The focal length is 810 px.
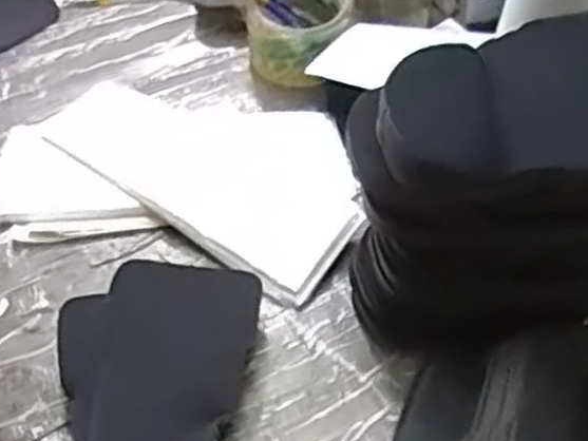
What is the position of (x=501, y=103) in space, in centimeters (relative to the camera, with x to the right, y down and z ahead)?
(10.9, -6.1, 42.7)

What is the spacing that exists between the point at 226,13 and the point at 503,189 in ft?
1.288

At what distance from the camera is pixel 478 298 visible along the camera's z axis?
1.732 feet

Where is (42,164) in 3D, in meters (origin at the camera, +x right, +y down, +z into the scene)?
(-0.202, -0.045, 0.649)

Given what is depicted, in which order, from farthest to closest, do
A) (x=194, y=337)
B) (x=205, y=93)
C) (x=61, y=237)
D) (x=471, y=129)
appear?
(x=205, y=93) > (x=61, y=237) > (x=194, y=337) > (x=471, y=129)

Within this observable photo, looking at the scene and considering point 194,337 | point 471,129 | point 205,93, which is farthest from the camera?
point 205,93

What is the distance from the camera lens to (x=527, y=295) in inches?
20.57

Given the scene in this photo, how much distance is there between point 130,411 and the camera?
511 mm

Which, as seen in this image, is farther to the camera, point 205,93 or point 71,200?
point 205,93

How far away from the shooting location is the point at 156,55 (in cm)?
72.7

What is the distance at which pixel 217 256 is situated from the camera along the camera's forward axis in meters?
0.613

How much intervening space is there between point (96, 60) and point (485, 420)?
46.6 cm

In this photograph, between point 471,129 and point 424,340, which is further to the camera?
point 424,340

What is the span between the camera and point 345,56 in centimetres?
68.3

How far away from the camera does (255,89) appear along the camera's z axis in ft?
2.317

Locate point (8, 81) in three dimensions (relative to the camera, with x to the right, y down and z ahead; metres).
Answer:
(-0.251, -0.122, 0.709)

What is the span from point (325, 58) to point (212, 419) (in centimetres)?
31.9

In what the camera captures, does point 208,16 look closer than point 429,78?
No

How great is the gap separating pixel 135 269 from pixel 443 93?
0.812 feet

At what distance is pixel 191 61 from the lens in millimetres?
729

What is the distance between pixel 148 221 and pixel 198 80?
0.156m

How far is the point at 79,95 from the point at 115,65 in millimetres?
48

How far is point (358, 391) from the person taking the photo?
0.552 meters
